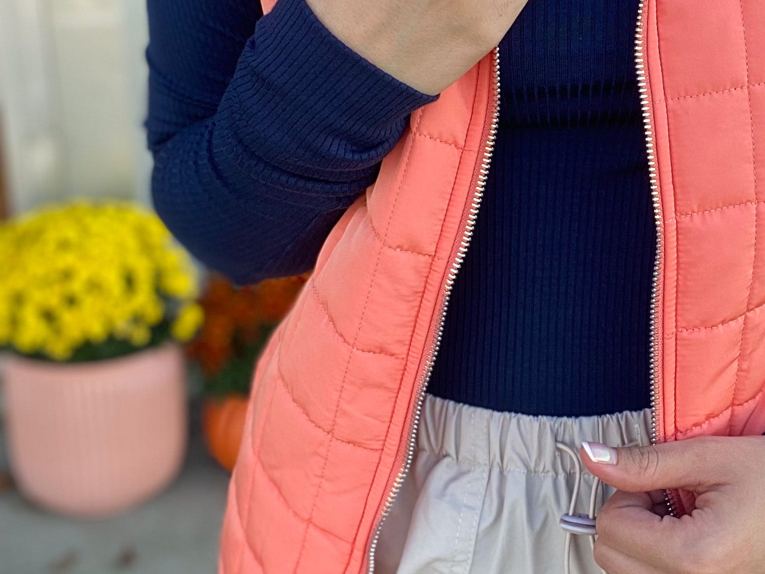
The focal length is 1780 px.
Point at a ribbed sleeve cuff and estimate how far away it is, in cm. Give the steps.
Position in the image: (318, 95)
Edge pixels: (255, 30), (379, 159)
Apparent span = √((379 − 255)² + (159 − 30)²) = 179 px
Physical span ≈ 8.3 cm
Distance = focal length × physical span / apparent span = 1780 × 8.3 / 179 = 82.5 cm
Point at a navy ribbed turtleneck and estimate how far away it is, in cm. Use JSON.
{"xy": [574, 35], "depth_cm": 87.7}
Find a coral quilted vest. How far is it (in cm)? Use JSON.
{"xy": [704, 45], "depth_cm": 84.1}
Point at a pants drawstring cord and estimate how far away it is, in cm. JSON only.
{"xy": [588, 529], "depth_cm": 87.5}
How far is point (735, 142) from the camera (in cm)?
85.1
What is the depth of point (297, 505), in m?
0.90
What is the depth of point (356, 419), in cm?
87.8
